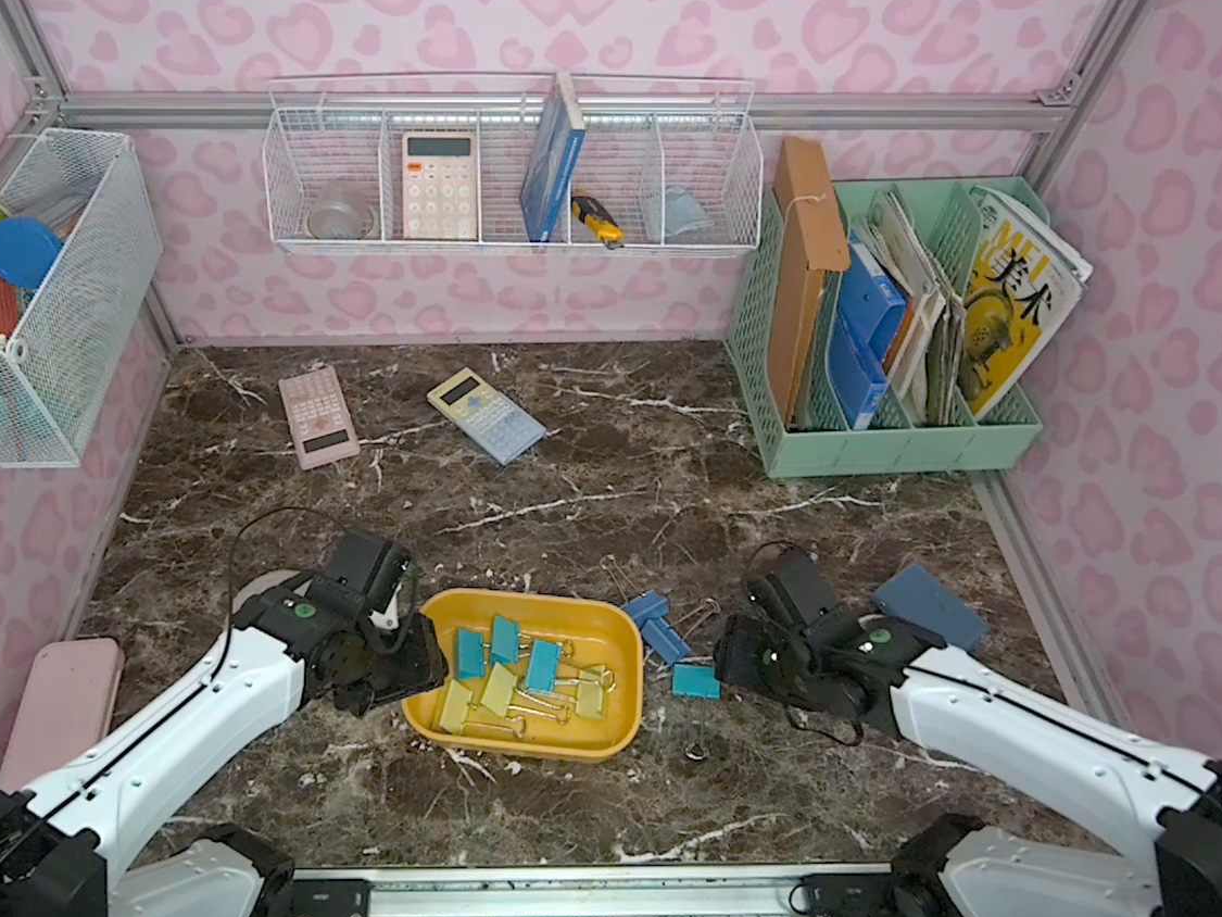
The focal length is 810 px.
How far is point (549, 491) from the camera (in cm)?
106.0
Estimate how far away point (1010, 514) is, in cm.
106.7
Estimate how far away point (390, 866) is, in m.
0.786
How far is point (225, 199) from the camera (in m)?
1.087
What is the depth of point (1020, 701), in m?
0.533
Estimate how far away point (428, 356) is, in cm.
122.1
